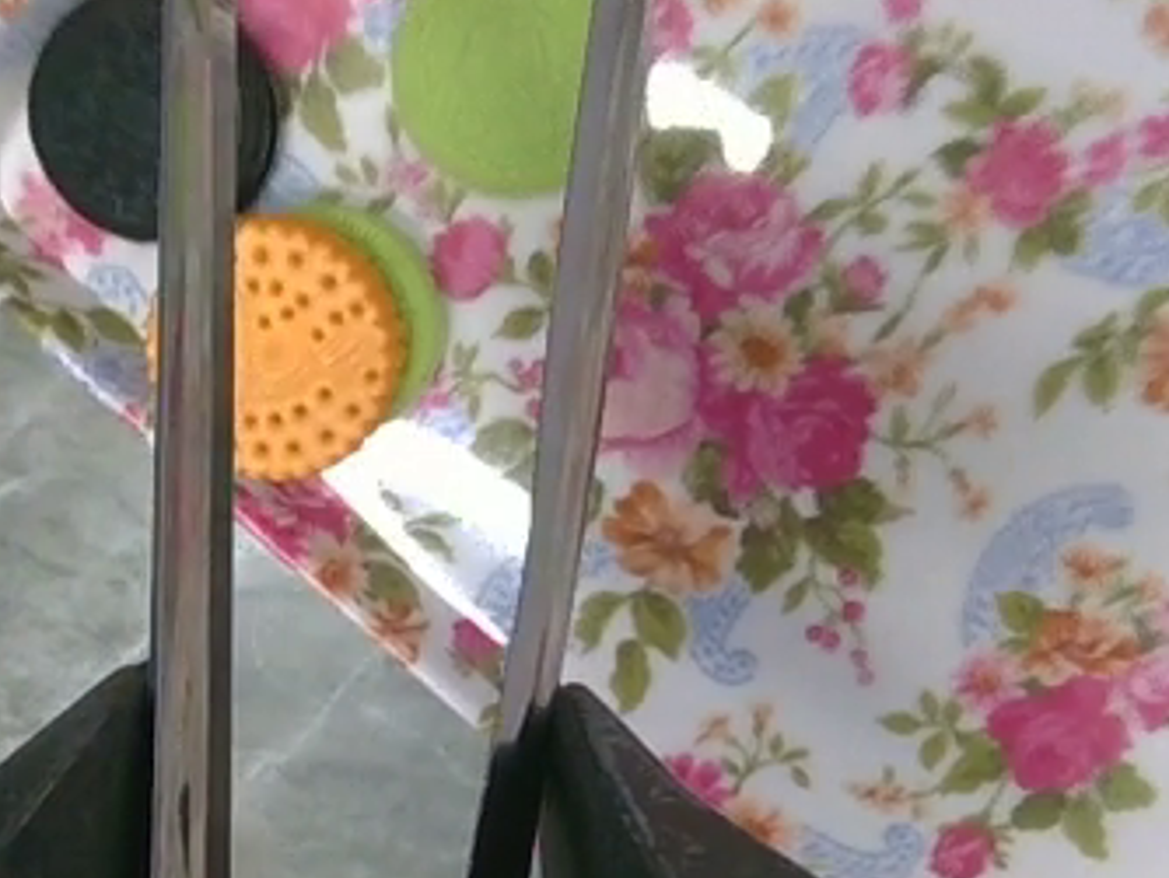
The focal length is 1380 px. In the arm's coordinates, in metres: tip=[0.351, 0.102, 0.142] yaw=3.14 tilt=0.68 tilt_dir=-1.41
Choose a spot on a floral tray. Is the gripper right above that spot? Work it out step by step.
Floral tray: at (1062, 568)
Where the gripper would land: (471, 501)
Gap right in the image ≈ 0.113 m
Gap up in the image ≈ -0.009 m
Image right, in the arm's axes = (cos(yaw), sin(yaw)) = (cos(3.14), sin(3.14)) = (-1.000, 0.002)
Image up, in the arm's axes = (-sin(yaw), cos(yaw)) = (-0.002, -1.000)
Move = gap right × image right + gap up × image up = 0.113 × (-1.000, 0.002) + (-0.009) × (-0.002, -1.000) = (-0.113, 0.009) m
New position = tip + move = (0.351, 0.102) + (-0.113, 0.009) = (0.238, 0.111) m
Distance to move = √((-0.113)² + 0.009²) = 0.113 m
Lined up (within 0.02 m)? 0.113 ≥ 0.02, so no
